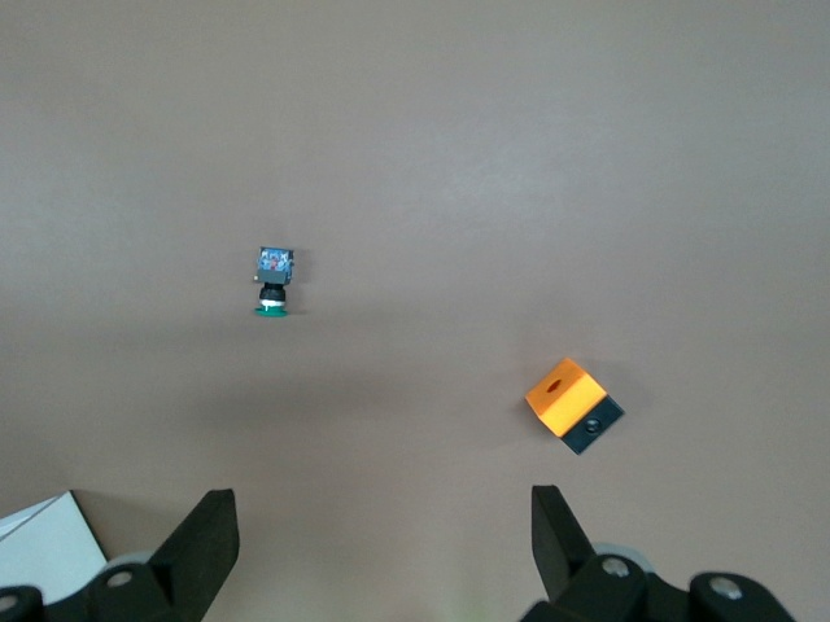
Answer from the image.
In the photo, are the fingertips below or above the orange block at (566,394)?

below

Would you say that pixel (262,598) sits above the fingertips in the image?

no

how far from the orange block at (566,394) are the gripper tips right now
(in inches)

16.4

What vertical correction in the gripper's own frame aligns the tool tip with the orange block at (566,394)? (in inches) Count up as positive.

-2.8

